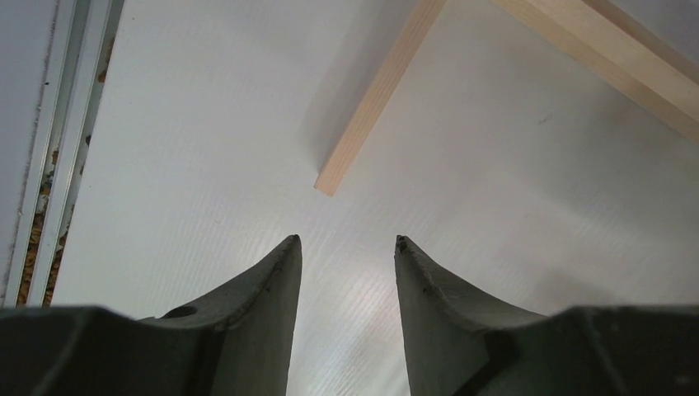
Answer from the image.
For the spot at column 26, row 22 and the spot at column 33, row 203, which is farther from the camera?
the spot at column 33, row 203
For the spot at column 550, row 44 and the spot at column 145, row 298, which is farther from the camera?
the spot at column 145, row 298
For the spot at column 239, row 297 and the spot at column 28, row 377, which is farther from the camera?
the spot at column 239, row 297
What is the depth value of the spot at column 664, row 87?
~6.8in
What's the length of the vector from the spot at column 33, row 203 to the spot at column 28, row 377?
~13.2in
